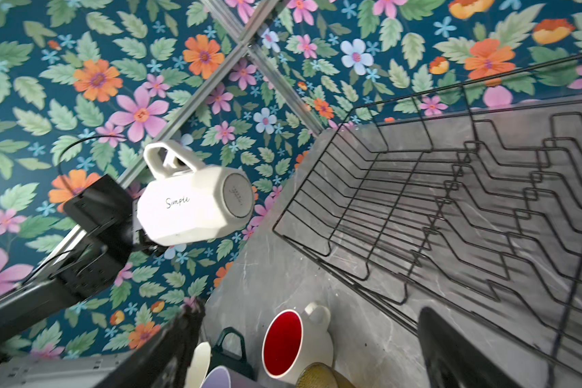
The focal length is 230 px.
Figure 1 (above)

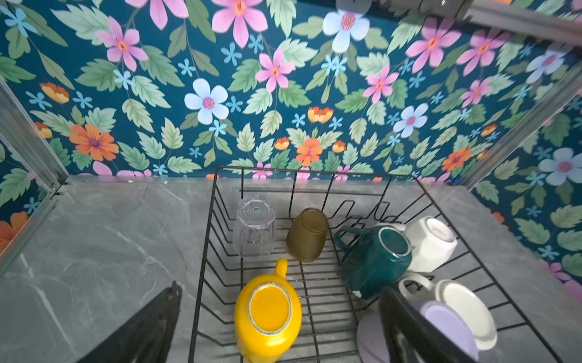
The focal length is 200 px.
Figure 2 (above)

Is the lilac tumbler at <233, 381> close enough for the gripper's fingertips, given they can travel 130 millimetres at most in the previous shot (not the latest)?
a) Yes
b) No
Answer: b
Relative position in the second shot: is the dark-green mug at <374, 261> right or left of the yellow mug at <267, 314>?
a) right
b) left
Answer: a
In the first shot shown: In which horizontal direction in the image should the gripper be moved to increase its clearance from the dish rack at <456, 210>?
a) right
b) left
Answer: b
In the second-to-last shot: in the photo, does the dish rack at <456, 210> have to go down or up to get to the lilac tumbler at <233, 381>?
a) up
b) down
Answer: b
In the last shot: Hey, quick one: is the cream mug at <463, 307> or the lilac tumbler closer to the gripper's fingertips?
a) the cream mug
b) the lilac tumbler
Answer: b
